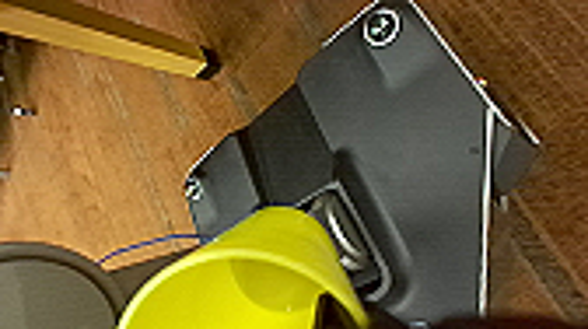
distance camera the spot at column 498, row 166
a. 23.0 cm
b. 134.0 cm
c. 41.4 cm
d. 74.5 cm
c.
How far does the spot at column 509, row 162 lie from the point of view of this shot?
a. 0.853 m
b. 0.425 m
b.
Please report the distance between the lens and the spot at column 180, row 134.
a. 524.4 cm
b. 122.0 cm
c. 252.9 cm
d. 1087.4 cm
b.
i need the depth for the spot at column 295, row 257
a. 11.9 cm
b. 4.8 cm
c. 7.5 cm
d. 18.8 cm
a.
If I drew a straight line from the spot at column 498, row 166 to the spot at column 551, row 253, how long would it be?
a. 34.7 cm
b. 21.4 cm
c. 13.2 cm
a.
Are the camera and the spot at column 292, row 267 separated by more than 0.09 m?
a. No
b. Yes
b.
